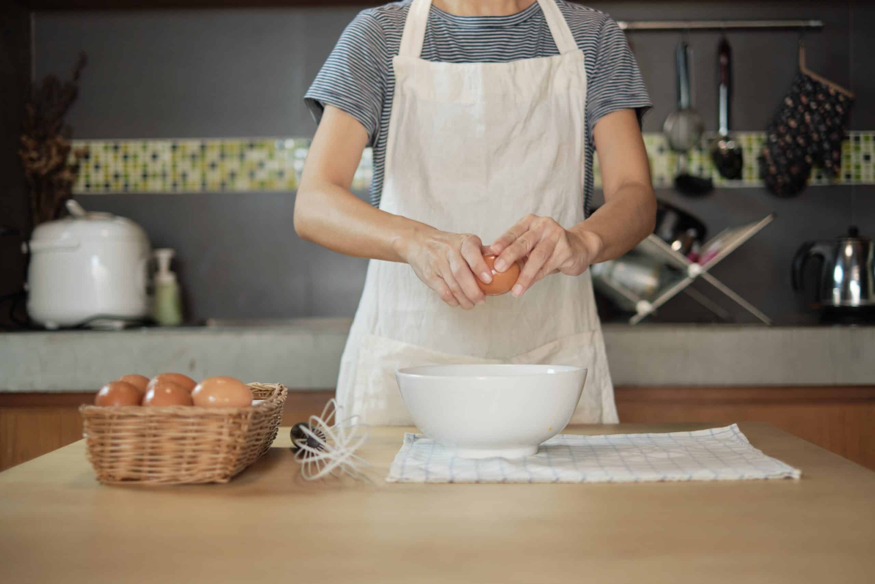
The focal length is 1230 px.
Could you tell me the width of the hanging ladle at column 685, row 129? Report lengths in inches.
Around 3.5 in, I'd say.
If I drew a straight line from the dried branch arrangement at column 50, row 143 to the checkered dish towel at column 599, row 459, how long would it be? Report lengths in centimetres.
178.6 cm
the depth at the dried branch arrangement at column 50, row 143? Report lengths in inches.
Looks like 107.7 in.
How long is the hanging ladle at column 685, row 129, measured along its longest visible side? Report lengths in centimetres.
Approximately 34.5 cm.
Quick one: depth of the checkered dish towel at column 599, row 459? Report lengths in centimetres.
The checkered dish towel at column 599, row 459 sits about 138.4 cm away.
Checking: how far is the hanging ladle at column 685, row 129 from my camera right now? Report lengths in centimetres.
Around 271.0 cm.
